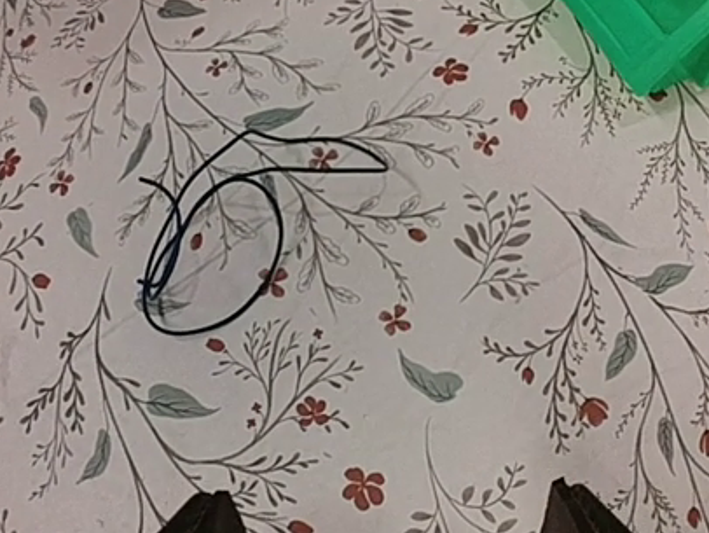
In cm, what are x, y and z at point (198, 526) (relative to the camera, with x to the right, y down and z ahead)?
(-2.5, 4.1, 8.7)

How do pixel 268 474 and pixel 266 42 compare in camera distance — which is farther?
pixel 266 42

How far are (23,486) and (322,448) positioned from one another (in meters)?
0.139

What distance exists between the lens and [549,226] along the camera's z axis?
24.7 cm

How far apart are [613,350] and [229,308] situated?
0.160 metres

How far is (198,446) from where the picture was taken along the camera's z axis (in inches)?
9.04

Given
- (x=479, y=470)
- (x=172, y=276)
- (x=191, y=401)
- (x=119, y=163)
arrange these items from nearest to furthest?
(x=479, y=470) → (x=191, y=401) → (x=172, y=276) → (x=119, y=163)

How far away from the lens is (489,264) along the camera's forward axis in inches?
9.60

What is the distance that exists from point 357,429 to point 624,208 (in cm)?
14.9

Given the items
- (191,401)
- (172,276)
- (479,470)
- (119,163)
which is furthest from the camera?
(119,163)

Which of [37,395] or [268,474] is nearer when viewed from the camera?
[268,474]

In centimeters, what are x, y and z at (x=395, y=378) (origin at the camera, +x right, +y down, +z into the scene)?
(1.6, 4.4, 23.1)

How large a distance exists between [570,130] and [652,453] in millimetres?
151

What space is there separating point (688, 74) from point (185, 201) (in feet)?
0.841

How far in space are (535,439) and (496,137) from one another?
0.136m

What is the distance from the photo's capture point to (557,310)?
0.233 metres

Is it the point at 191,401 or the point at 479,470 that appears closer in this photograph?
the point at 479,470

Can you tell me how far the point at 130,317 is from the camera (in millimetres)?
254

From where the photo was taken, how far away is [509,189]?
0.838ft

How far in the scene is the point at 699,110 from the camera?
25.9 cm

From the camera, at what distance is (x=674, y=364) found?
8.60 inches

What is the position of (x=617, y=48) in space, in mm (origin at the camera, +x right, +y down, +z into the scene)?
(121, -99, 242)

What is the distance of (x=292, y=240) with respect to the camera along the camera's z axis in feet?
0.848
